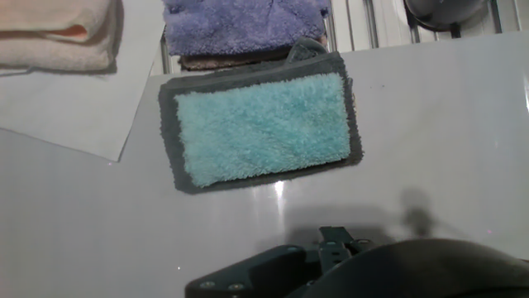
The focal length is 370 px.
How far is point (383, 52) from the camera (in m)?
0.41
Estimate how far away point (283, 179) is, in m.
0.40
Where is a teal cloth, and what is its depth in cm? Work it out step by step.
Location: (265, 128)
Edges: (182, 142), (347, 118)
Apparent size = √((347 - 182)² + (142 - 118)²) = 167 px
True size ≈ 14.4 cm
Distance = focal length · true size / apparent size = 370 · 14.4 / 167 = 31.9 cm
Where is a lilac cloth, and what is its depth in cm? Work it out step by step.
Location: (216, 27)
Edges: (166, 27), (323, 27)
Apparent size = 323 - 166 = 157 px
True size ≈ 14.8 cm
Distance = focal length · true size / apparent size = 370 · 14.8 / 157 = 34.9 cm
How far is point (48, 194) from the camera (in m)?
0.40
